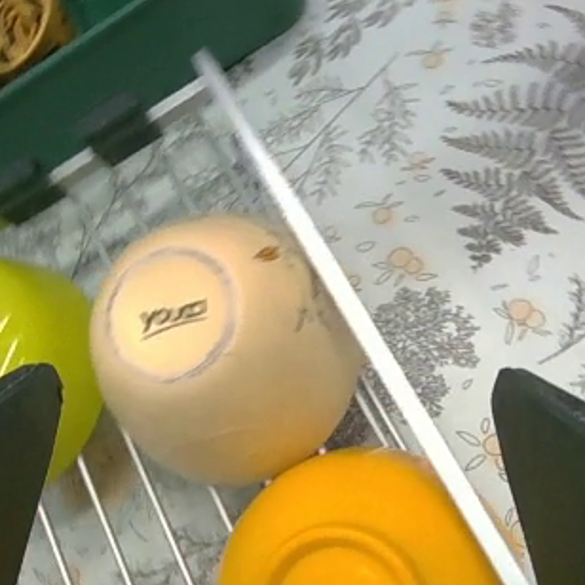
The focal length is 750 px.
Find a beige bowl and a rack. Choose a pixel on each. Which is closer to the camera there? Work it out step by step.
Beige bowl: pixel (226, 354), depth ≈ 24.4 cm
Rack: pixel (158, 527), depth ≈ 34.3 cm
Depths: 24.4 < 34.3
Answer: beige bowl
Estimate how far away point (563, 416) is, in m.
0.12
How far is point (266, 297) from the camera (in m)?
0.25
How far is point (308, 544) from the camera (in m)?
0.22
